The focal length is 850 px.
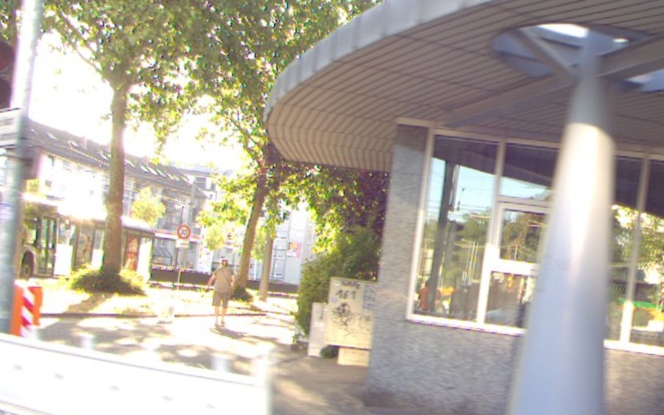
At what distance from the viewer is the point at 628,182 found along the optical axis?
880cm

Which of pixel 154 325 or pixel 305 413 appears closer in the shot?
pixel 305 413

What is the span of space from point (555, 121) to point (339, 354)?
22.8ft

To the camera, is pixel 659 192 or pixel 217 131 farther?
pixel 217 131

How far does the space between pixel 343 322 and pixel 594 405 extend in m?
7.84

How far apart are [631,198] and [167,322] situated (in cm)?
1374

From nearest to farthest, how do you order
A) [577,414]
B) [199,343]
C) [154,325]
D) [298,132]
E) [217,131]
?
[577,414] < [298,132] < [199,343] < [154,325] < [217,131]

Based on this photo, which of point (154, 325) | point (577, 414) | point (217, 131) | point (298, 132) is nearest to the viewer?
point (577, 414)

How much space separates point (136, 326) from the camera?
1794 cm

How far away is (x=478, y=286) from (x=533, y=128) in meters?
1.75

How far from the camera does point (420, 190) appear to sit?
30.4 feet

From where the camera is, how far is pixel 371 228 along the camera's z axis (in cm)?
1472

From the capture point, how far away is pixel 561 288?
578cm

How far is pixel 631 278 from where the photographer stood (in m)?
8.50

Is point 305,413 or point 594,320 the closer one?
point 594,320

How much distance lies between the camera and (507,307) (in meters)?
9.04

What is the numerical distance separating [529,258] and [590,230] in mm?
3304

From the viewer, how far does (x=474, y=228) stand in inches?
363

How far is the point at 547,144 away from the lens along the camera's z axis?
8.91 meters

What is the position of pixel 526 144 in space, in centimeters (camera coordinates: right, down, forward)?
(208, -67, 899)

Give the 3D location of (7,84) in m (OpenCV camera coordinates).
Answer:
(-2.62, -0.94, 7.98)

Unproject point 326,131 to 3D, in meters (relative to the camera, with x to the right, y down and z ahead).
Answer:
(-0.03, -0.90, 10.97)

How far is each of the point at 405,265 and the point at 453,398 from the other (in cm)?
148
